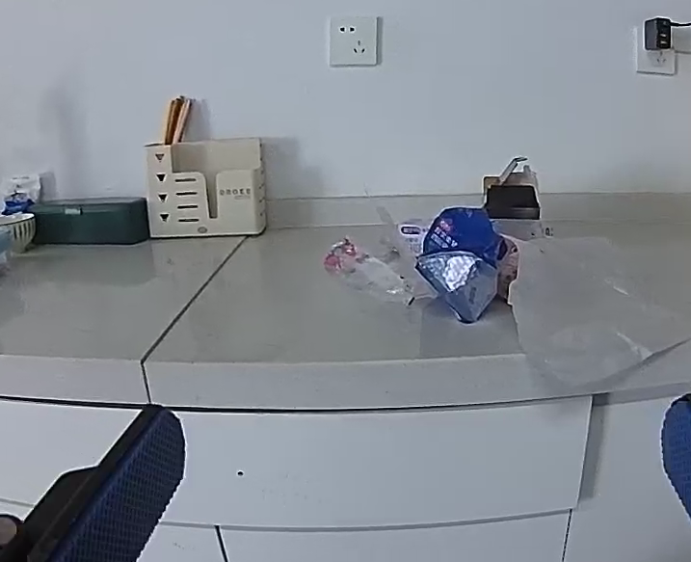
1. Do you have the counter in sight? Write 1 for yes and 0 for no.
1
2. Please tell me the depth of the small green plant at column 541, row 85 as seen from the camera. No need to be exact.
I can't find the small green plant in this picture.
